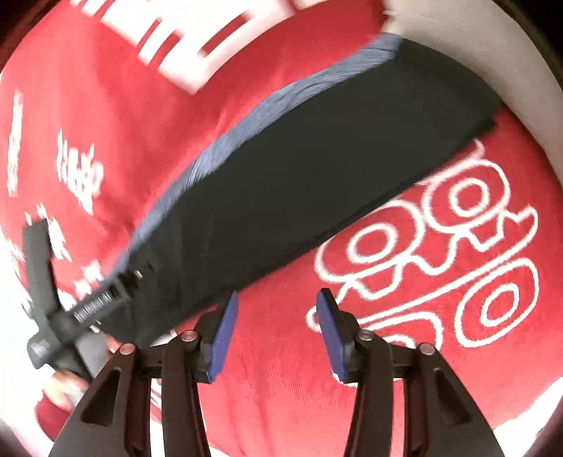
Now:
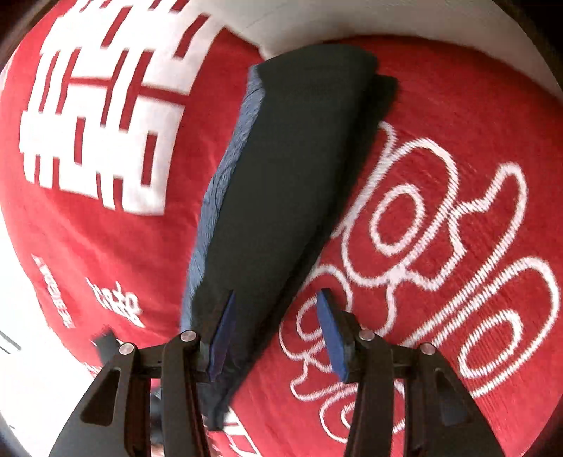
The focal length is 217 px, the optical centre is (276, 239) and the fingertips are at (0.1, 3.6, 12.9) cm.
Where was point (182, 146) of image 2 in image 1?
[261, 45]
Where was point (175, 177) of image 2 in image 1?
[232, 66]
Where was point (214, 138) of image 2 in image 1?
[297, 59]
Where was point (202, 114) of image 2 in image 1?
[302, 32]
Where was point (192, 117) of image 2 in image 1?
[292, 28]
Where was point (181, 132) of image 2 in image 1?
[273, 32]
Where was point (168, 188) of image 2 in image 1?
[218, 71]
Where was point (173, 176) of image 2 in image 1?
[231, 64]
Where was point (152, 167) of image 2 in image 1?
[219, 44]
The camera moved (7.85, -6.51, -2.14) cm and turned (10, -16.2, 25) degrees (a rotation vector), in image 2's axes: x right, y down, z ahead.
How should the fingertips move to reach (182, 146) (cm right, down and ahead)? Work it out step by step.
In image 1: (261, 45)
Lens distortion: too large to triangulate
Depth ≈ 26.9 cm
Right of the camera ≈ -13.5 cm
Down from the camera ≈ -13.3 cm
Offset = (right, down, depth) - fingertips = (-13.5, -13.3, 26.9) - (0.1, 3.6, 12.9) = (-13.6, -16.9, 14.0) cm
Between the fingers? no
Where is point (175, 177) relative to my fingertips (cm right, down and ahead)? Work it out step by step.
In image 1: (232, 66)
Lens distortion: too large to triangulate
Depth ≈ 29.2 cm
Right of the camera ≈ -15.3 cm
Down from the camera ≈ -9.3 cm
Offset = (right, down, depth) - fingertips = (-15.3, -9.3, 29.2) - (0.1, 3.6, 12.9) = (-15.4, -12.9, 16.3) cm
Between the fingers? no
